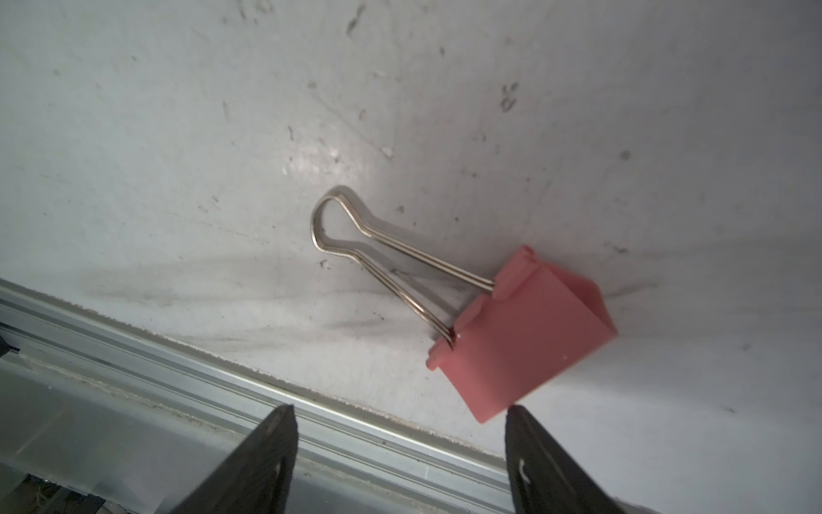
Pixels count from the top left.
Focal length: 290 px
Q: how much do i slide the jaws over and up or down so they're lined up on the pink clip at [525, 338]
Use cm.
A: right by 3.3 centimetres and up by 3.5 centimetres
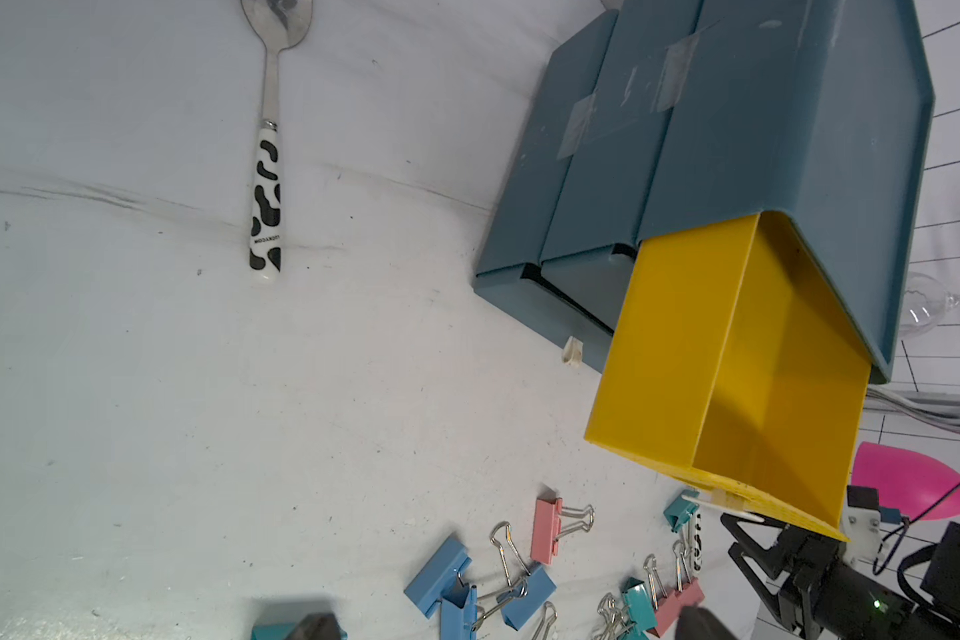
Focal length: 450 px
Q: how much do i slide the jaws over and up or down so they're lined up on the matching spoon at [269, 181]
Use cm.
A: left by 12.8 centimetres and up by 6.5 centimetres
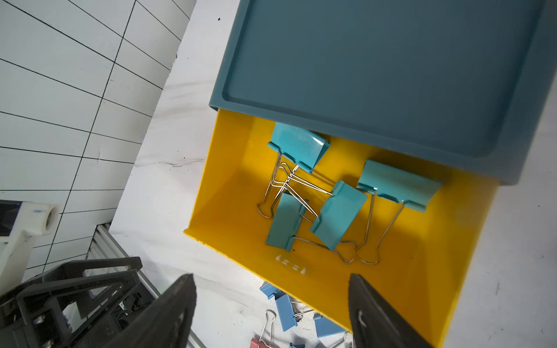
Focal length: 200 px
Q: how much do i slide the jaws over and up or down so they're lined up on the yellow drawer at [229, 169]
Use cm.
A: left by 4.6 centimetres and up by 0.3 centimetres
